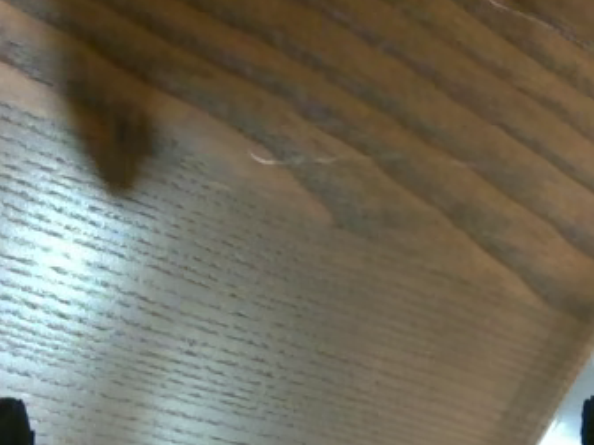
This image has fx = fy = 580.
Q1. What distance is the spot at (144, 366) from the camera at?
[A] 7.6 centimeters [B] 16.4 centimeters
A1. [B] 16.4 centimeters

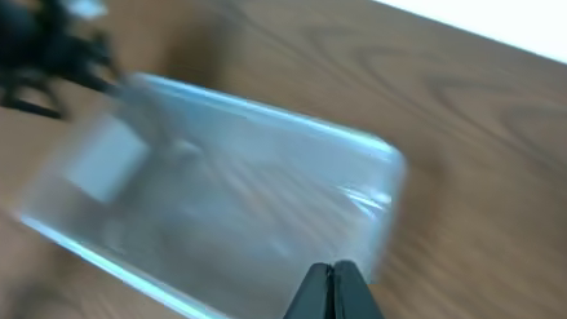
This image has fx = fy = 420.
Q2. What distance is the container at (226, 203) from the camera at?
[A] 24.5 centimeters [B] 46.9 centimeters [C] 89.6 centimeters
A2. [B] 46.9 centimeters

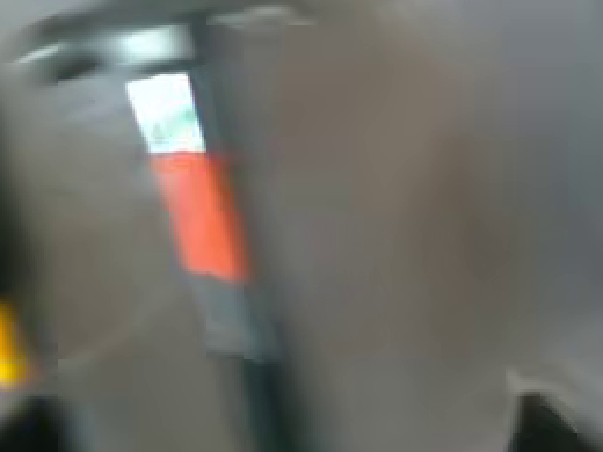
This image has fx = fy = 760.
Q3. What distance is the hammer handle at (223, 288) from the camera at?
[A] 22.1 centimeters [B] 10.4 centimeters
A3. [A] 22.1 centimeters

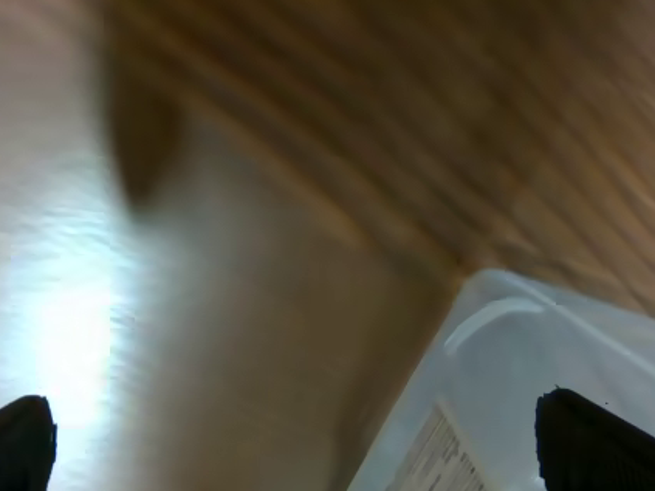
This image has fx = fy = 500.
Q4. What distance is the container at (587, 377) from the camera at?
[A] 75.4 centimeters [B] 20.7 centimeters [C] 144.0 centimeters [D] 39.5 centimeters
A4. [B] 20.7 centimeters

